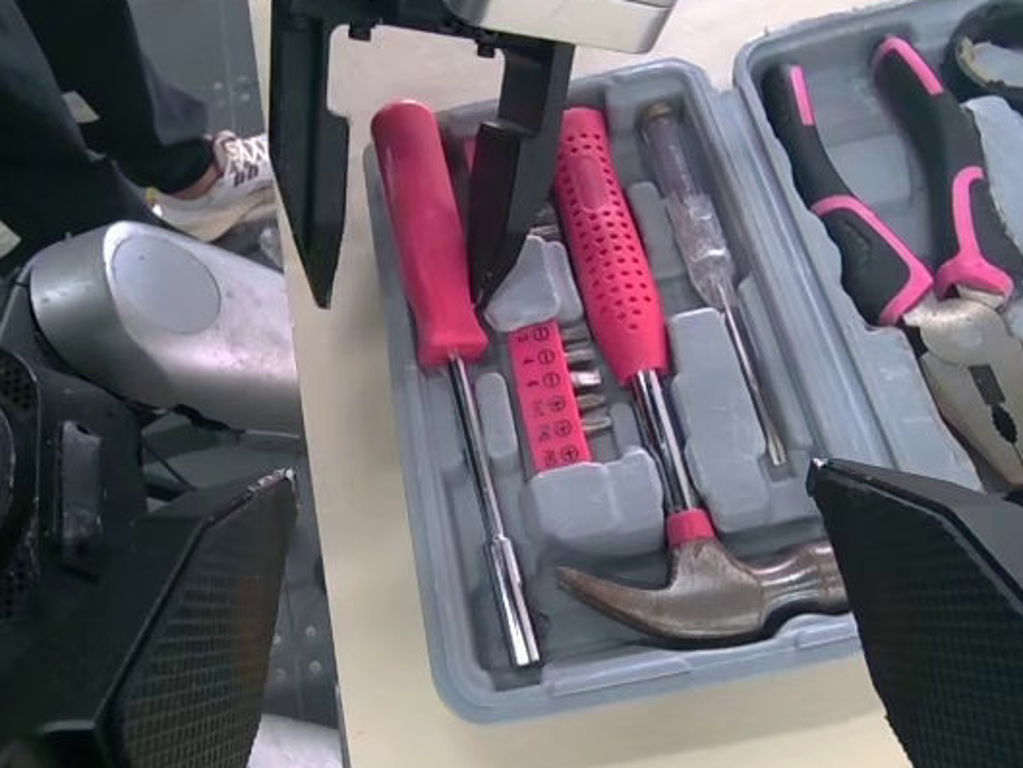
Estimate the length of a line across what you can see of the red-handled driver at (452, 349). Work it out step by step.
Real span: about 17.6 cm
Edges: (400, 104), (520, 665)
Span in the image = sqrt((520 - 400)^2 + (665 - 104)^2) = 574 px
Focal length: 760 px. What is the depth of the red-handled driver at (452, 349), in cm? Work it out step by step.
Depth = focal length * real span / span in the image = 760 * 17.6 / 574 = 23.3 cm
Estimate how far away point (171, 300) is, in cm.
36.5
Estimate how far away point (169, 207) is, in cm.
109.8
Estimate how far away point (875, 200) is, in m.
0.240
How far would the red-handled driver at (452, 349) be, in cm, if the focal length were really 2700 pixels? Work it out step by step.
Depth = focal length * real span / span in the image = 2700 * 17.6 / 574 = 82.8 cm
